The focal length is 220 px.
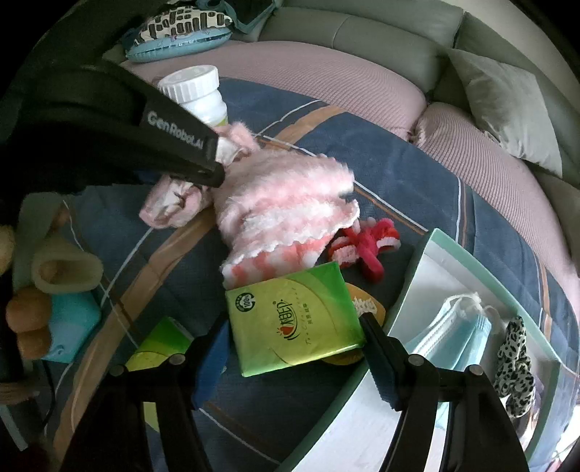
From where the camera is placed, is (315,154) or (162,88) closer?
(162,88)

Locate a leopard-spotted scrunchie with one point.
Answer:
(514,366)

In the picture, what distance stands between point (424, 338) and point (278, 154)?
151 millimetres

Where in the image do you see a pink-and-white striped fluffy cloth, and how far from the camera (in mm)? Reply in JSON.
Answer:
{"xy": [290, 203], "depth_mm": 126}

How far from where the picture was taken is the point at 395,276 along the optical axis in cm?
15.3

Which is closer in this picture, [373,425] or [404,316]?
[373,425]

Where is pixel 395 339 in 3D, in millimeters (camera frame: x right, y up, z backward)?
(44, -36, -85)

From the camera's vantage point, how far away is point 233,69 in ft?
1.15

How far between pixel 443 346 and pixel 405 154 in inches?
8.63

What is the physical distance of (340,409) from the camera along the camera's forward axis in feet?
0.30

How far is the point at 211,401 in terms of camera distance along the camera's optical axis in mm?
107

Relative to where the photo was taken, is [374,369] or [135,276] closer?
[374,369]

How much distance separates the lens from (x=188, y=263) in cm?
14.5

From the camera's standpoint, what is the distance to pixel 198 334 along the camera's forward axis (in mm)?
124

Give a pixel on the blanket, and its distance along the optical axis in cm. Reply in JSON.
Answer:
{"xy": [399, 173], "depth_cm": 20.6}

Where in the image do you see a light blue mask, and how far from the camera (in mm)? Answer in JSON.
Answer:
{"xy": [453, 338], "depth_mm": 115}

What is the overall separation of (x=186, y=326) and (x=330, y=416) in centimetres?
10.2

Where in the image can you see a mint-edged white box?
[416,276]

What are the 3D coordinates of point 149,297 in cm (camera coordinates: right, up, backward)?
(-10.1, -2.9, -13.1)

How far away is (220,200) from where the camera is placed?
0.451 ft

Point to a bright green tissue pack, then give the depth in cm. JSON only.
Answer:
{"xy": [294, 318], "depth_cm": 10.2}

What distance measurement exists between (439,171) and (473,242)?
105 millimetres

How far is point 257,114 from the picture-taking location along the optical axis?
0.23 metres
